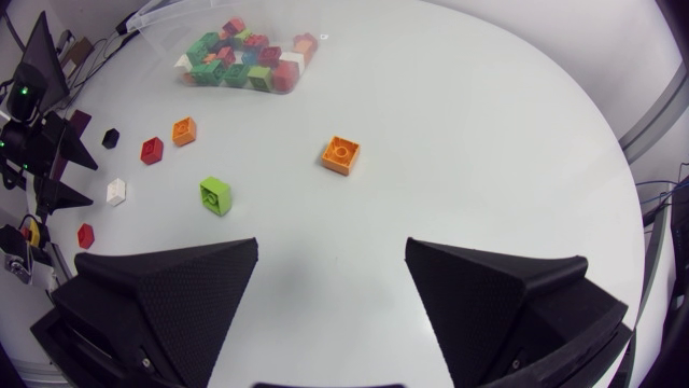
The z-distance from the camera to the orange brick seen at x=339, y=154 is 27.3cm.
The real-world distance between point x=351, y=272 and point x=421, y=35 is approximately 42.4cm.
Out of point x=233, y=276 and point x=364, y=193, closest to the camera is point x=233, y=276.
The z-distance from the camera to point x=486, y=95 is 31.5cm.
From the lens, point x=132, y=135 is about 33.7cm away.
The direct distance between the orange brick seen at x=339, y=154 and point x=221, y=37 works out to 20.7cm.
